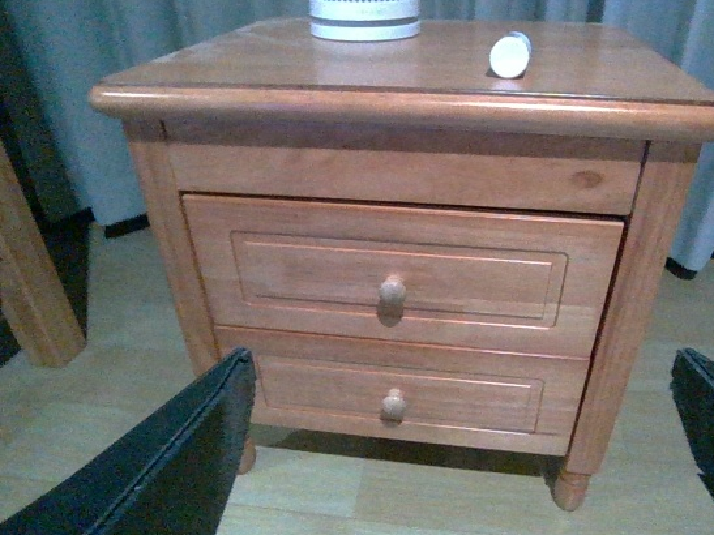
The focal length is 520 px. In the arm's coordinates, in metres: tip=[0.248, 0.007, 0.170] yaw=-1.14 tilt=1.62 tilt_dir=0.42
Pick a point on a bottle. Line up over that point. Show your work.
Bottle: at (509, 52)
Where the gripper would land: below the picture
Offset right in the picture ≈ 0.063 m
Offset up in the picture ≈ 0.340 m
Picture right, in the arm's axes = (cos(yaw), sin(yaw)) = (cos(-1.14), sin(-1.14)) = (0.418, -0.909)
Picture up, in the arm's axes = (-sin(yaw), cos(yaw)) = (0.909, 0.418)
Move = offset right * picture right + offset up * picture up = 0.063 * (0.418, -0.909) + 0.340 * (0.909, 0.418) = (0.335, 0.085) m
Target = tip + move = (0.248, 0.007) + (0.335, 0.085) = (0.583, 0.092) m
Length of the move = sqrt(0.335^2 + 0.085^2) = 0.346 m
Lined up before moving (within 0.02 m)? 0.346 >= 0.02, so no
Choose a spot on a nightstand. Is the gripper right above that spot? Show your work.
Nightstand: at (406, 94)
Where the gripper would land: below the picture
Offset right in the picture ≈ -0.015 m
Offset up in the picture ≈ 0.304 m
Picture right, in the arm's axes = (cos(yaw), sin(yaw)) = (cos(-1.14), sin(-1.14)) = (0.418, -0.909)
Picture up, in the arm's axes = (-sin(yaw), cos(yaw)) = (0.909, 0.418)
Move = offset right * picture right + offset up * picture up = -0.015 * (0.418, -0.909) + 0.304 * (0.909, 0.418) = (0.270, 0.141) m
Target = tip + move = (0.248, 0.007) + (0.270, 0.141) = (0.518, 0.148) m
Length of the move = sqrt(0.270^2 + 0.141^2) = 0.305 m
Lined up (within 0.02 m)? 0.305 >= 0.02, so no
